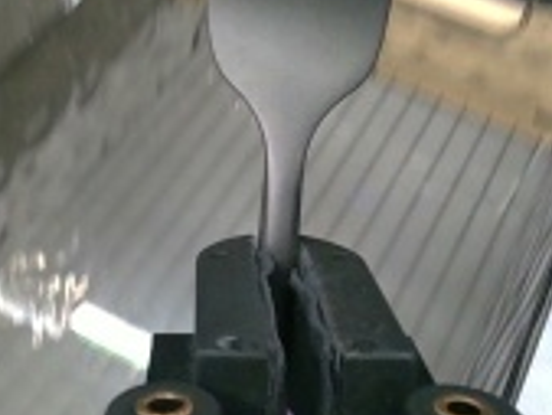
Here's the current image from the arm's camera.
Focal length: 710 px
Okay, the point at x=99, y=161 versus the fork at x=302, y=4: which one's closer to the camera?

fork at x=302, y=4

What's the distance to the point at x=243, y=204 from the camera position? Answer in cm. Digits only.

26.0

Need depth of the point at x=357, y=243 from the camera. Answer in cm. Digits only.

25.6

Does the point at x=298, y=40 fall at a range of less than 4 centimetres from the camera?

No.

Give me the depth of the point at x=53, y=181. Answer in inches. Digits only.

9.7

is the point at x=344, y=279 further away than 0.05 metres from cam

Yes.

